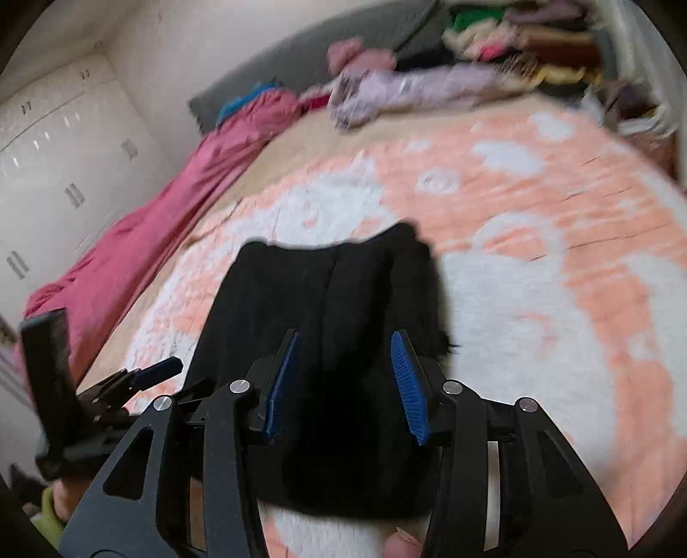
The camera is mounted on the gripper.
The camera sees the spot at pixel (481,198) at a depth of 268 mm.
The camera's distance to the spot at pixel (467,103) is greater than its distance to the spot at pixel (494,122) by 102 mm.
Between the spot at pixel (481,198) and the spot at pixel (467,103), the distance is 434 mm.
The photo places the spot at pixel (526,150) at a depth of 297 mm.
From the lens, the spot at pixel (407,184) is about 349 mm away.
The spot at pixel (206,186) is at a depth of 792 mm.
